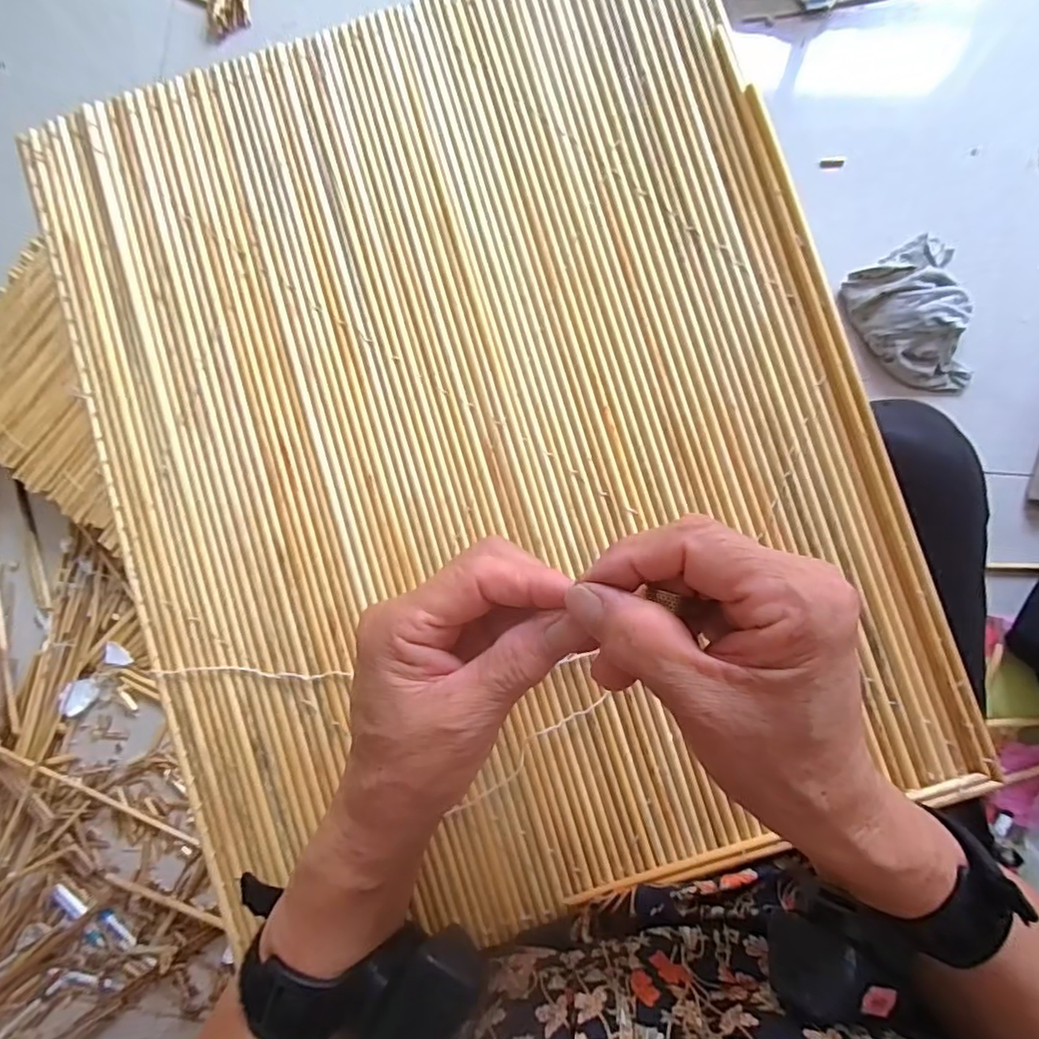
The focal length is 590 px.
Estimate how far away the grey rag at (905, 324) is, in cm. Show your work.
Endpoints: (923, 234), (923, 393)
Real span ~ 20.0 cm
Span in the image = 393 - 234 = 159 px
Distance from the camera = focal length * real span / span in the image = 590 * 20.0 / 159 = 74.2 cm
